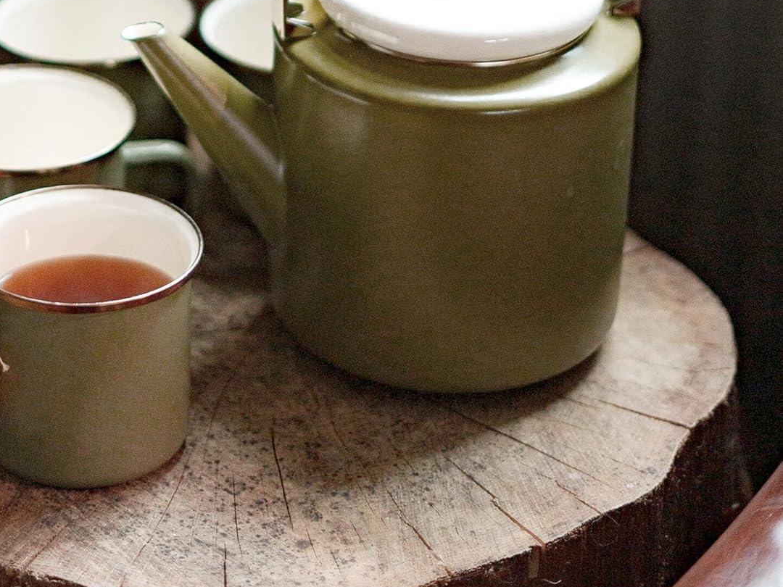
- The green enamel kettle or the spot at (752, 324): which one is nearer the camera?
- the green enamel kettle
- Measure the green enamel kettle located at (432, 122) to the olive green mug located at (73, 350), straight line. I need it in inches. No need to be exact. Spell it out.
- six inches
- How far away from the viewer does the white enamel lid sit? I need it in inches. No need to be exact. Spell it out.
- thirty-two inches
- What distance is there between the spot at (172, 476) and the white enamel lid located at (461, 5)? I need it in inches. No need to be exact. Spell it out.
- eight inches
- depth of the olive green mug located at (73, 350)
I need it in inches. No need to be exact. Spell it out.
- thirty-one inches
- I want to know how far the spot at (122, 444) is from the camera. I need it in inches. No need to be exact. Spell it out.
- thirty-two inches
